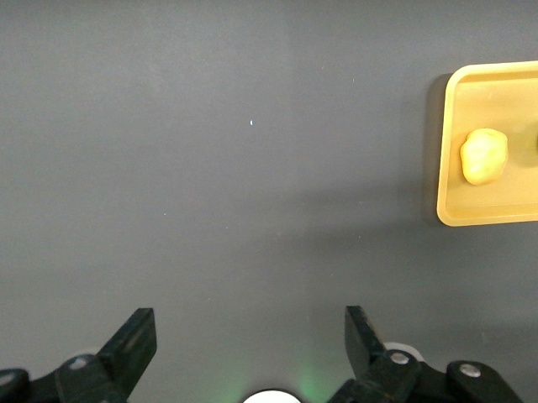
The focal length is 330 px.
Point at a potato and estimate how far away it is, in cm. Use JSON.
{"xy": [484, 156], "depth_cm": 51.2}
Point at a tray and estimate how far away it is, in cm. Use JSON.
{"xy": [450, 168], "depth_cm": 56.2}
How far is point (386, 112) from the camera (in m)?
0.54
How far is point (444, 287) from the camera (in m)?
0.63
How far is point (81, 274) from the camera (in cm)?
59.8
